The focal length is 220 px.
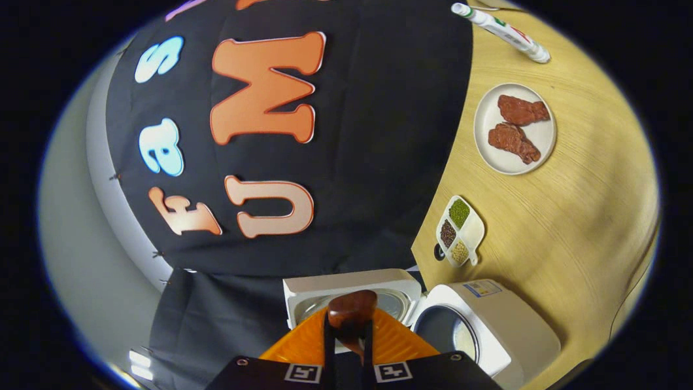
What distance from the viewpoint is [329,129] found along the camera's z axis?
556 millimetres

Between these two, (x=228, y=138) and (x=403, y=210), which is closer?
(x=228, y=138)

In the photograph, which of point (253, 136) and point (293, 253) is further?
point (293, 253)

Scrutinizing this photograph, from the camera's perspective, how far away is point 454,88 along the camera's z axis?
0.487m

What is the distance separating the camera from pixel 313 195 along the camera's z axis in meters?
0.698

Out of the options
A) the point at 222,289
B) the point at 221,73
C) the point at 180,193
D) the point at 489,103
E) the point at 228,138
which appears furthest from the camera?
the point at 222,289

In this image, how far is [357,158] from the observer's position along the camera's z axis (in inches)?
24.56

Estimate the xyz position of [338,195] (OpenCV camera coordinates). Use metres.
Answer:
(-0.025, 0.004, 0.711)

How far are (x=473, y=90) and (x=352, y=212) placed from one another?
61.5 centimetres

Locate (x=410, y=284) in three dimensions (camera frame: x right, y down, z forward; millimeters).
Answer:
(92, 140, 261)

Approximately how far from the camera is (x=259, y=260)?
2.871 ft

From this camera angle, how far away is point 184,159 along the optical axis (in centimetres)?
55.4

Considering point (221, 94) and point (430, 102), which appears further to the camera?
point (430, 102)

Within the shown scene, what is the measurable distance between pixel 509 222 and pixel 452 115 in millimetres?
402

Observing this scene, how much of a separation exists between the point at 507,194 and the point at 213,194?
86.1cm

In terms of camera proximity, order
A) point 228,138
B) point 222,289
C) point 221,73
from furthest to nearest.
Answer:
point 222,289 → point 228,138 → point 221,73

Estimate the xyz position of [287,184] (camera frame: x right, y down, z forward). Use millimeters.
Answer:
(-189, -41, 656)

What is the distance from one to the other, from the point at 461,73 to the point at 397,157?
0.380 metres

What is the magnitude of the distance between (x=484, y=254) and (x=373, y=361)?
44.3 centimetres

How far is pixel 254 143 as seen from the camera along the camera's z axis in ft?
1.812

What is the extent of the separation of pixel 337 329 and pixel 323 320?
0.43 inches

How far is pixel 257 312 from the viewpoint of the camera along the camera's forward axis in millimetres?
722

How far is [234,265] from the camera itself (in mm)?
891
